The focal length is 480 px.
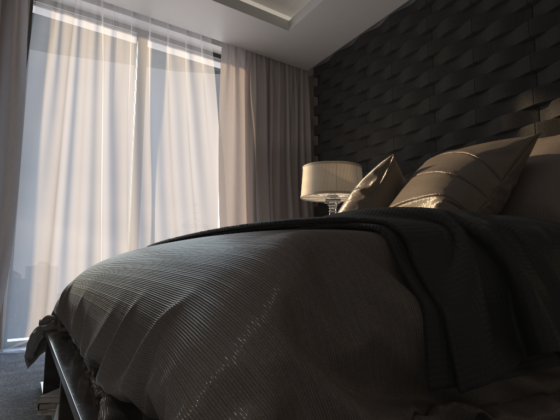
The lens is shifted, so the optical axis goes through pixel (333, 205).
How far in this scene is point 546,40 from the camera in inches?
104

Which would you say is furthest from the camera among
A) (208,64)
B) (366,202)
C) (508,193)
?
(208,64)

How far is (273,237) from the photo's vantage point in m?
0.71

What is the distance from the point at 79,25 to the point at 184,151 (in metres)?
1.16

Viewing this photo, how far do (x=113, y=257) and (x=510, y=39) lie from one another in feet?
8.11

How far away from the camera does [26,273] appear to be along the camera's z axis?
312 centimetres

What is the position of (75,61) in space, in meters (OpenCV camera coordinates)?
(-1.87, -1.04, 3.49)

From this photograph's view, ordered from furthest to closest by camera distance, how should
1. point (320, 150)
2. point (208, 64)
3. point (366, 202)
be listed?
point (320, 150)
point (208, 64)
point (366, 202)

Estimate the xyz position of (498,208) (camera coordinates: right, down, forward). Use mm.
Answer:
(631, 13, 1832)

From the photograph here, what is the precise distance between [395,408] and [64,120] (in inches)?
138

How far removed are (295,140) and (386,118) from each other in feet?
3.91

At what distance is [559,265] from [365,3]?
10.6 ft

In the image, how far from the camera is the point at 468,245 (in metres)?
0.75

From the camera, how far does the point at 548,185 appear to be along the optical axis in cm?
178

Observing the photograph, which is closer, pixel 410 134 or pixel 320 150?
pixel 410 134

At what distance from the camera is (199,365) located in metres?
0.51

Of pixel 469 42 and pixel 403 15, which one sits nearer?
pixel 469 42

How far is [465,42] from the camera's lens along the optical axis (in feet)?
10.3

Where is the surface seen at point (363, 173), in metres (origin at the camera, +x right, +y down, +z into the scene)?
(0.26, -0.26, 3.96)

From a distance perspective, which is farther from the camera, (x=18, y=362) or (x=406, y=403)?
(x=18, y=362)

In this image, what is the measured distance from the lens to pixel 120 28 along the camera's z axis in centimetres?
369

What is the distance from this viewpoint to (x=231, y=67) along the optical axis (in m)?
4.27

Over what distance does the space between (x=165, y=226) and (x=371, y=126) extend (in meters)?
1.84
